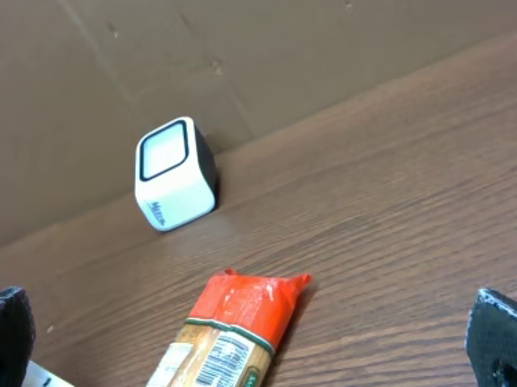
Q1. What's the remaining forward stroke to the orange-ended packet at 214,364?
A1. 135 millimetres

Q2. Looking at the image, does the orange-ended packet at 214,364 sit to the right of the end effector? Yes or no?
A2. no

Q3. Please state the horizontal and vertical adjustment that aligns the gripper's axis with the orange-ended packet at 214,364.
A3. left by 23 millimetres and down by 178 millimetres

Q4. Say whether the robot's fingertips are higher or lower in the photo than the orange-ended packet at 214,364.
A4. higher

